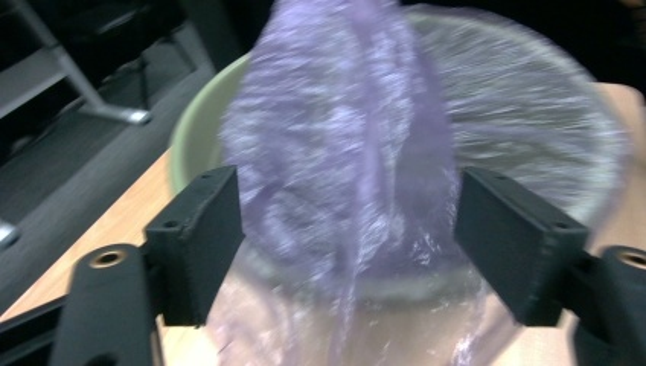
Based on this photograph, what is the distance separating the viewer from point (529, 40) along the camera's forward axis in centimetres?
21.6

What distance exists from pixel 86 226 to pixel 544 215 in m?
1.593

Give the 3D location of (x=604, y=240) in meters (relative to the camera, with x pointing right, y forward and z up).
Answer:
(0.268, 0.312, -0.054)

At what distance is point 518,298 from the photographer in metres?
0.076

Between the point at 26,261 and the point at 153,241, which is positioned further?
the point at 26,261

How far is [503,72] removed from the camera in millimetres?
221

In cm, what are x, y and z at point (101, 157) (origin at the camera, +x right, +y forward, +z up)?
(-107.0, 158.5, 12.3)

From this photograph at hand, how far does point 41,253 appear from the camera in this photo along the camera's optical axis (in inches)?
48.93

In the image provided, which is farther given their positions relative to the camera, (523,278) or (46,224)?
(46,224)

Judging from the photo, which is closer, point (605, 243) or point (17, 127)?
point (605, 243)

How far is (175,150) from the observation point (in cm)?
17.8

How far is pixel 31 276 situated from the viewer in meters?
1.180

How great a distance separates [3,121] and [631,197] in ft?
7.677

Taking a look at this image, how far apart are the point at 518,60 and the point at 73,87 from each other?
2.274 metres

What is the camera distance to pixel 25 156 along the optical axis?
1670mm

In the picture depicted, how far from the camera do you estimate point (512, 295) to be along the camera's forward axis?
0.260 feet

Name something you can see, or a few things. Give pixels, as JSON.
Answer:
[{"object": "bag", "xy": [343, 176]}]

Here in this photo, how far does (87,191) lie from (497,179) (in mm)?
1726
